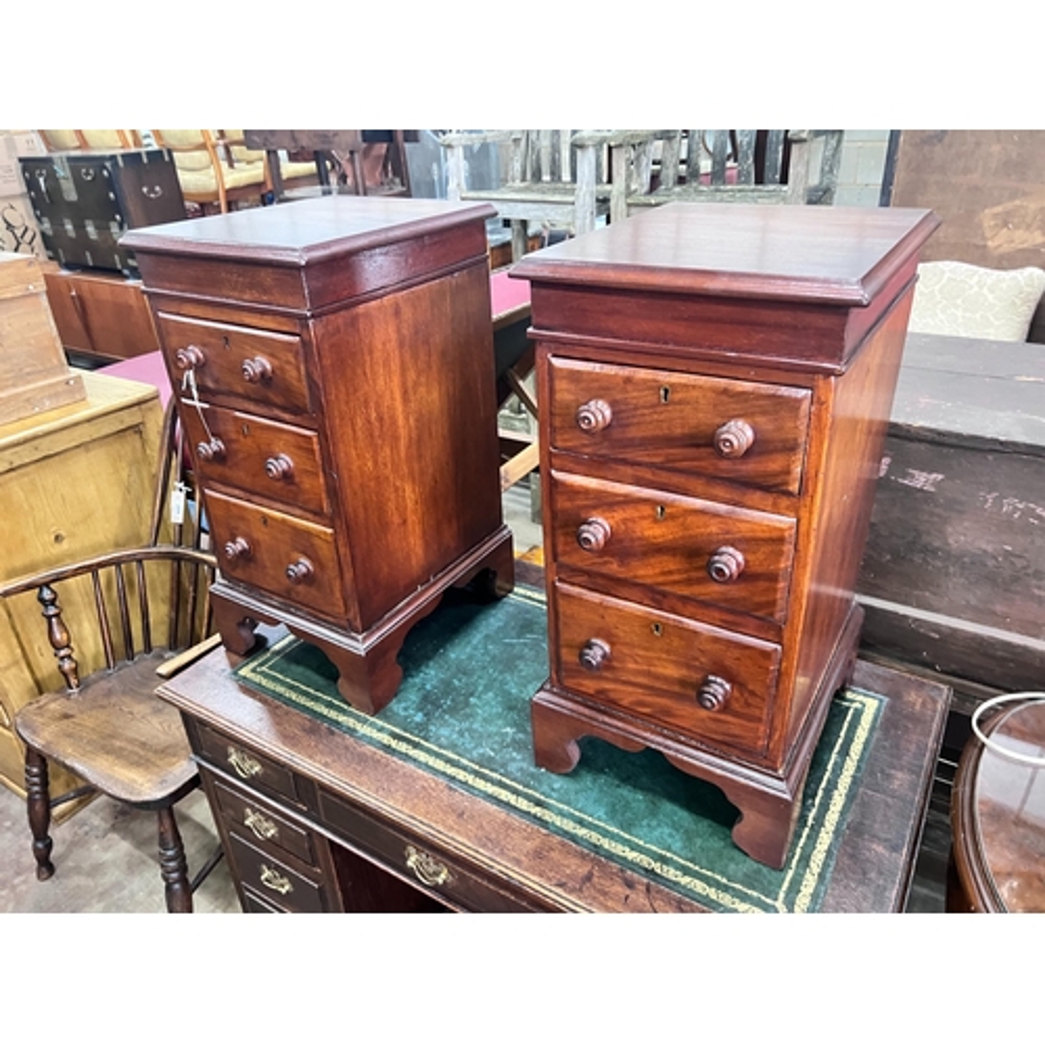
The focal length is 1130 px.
**Please estimate the real-world length of the mahogany bedside chest at column 713, row 479, taking its longest visible dimension.**
~2.3 ft

**Tell me if the mahogany bedside chest at column 713, row 479 would slide into a 0.49 ft opening without touching the sides. (yes/no)**
No

**Which one is more in the foreground, the mahogany bedside chest at column 713, row 479 or the wooden desk at column 498, row 834?**
The mahogany bedside chest

